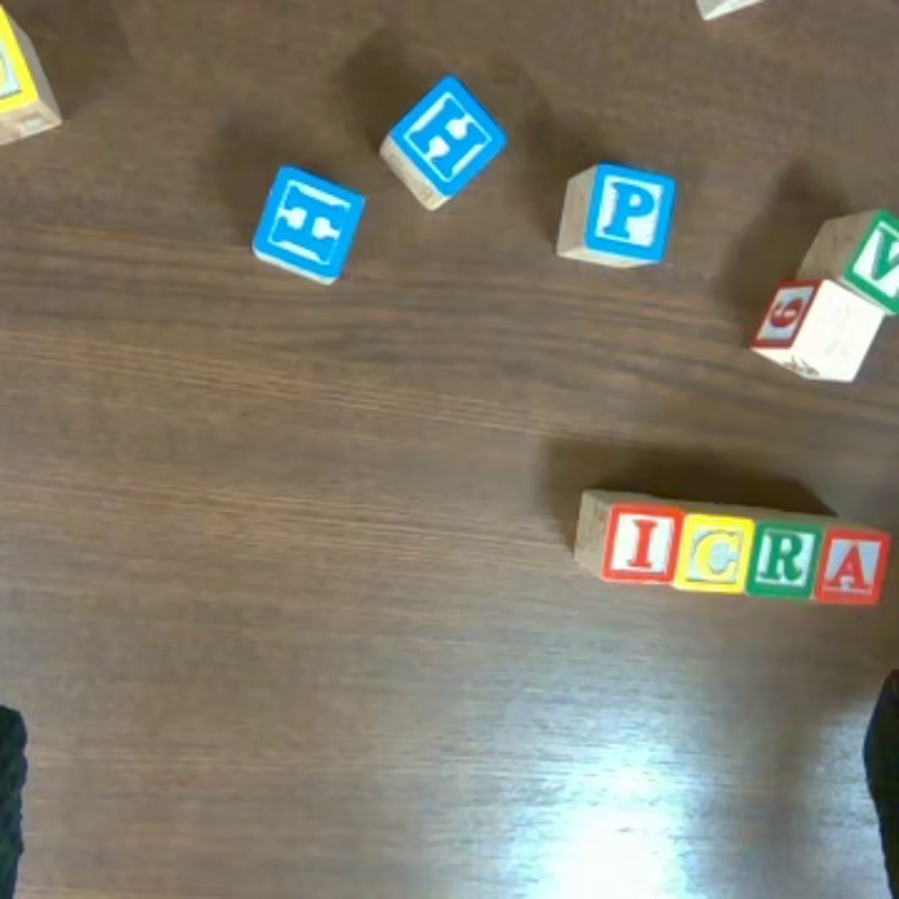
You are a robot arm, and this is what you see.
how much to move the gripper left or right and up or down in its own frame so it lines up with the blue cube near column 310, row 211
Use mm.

Shift 36 mm to the left and 25 mm up.

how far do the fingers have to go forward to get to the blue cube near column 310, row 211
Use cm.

I'd say 20.8 cm.

